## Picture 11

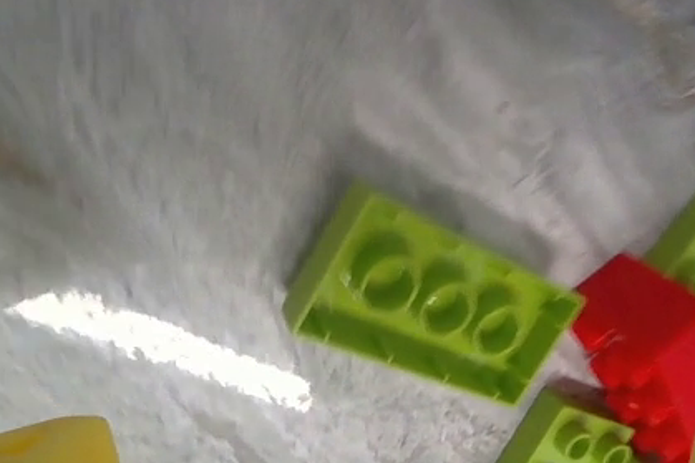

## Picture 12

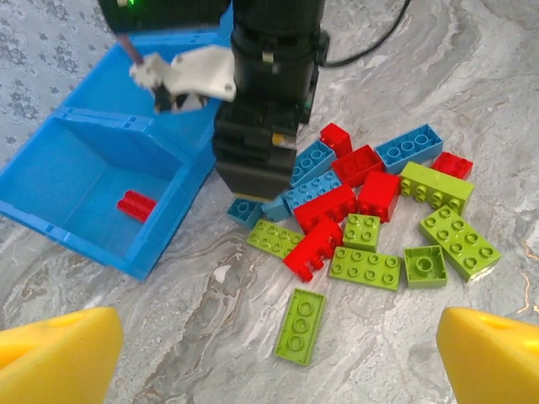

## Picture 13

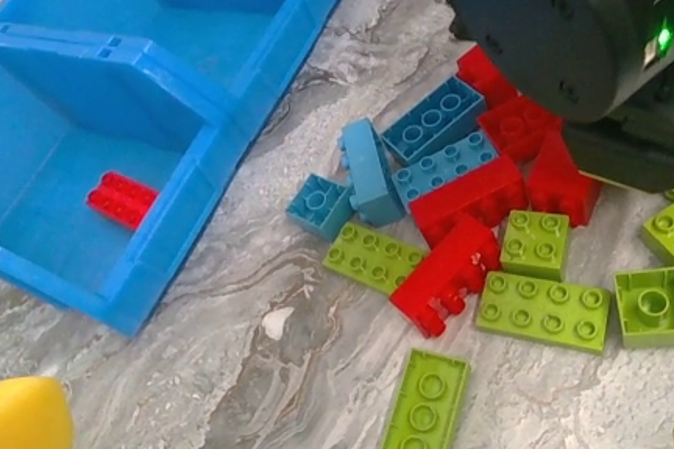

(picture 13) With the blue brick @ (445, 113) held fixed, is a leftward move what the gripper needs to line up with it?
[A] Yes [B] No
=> B
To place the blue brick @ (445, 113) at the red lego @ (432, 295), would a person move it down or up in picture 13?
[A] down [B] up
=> A
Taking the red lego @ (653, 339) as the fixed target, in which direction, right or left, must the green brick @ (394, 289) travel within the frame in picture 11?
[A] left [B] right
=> B
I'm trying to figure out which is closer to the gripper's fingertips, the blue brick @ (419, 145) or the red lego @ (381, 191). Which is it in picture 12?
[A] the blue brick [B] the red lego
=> B
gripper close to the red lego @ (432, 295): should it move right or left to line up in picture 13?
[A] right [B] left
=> A
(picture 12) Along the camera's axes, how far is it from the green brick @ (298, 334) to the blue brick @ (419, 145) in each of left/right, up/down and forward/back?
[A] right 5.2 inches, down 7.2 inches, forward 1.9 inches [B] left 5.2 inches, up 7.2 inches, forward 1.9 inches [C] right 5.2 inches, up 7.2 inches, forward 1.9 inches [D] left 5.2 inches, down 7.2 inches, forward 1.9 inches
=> C
